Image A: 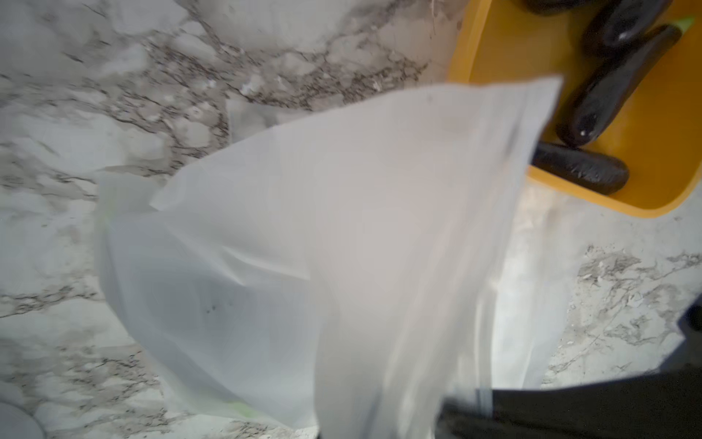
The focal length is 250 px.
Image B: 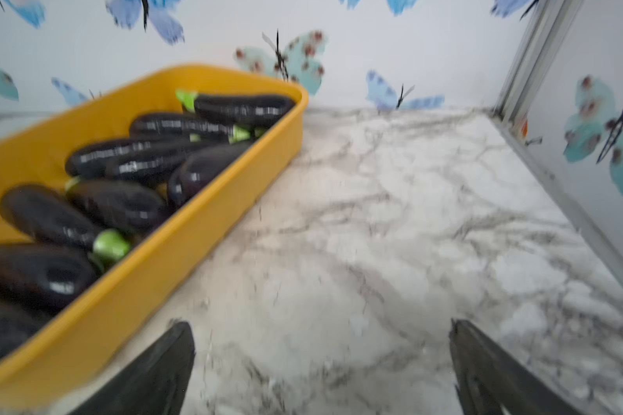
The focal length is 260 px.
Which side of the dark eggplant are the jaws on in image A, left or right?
Left.
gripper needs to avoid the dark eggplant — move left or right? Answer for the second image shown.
Right.
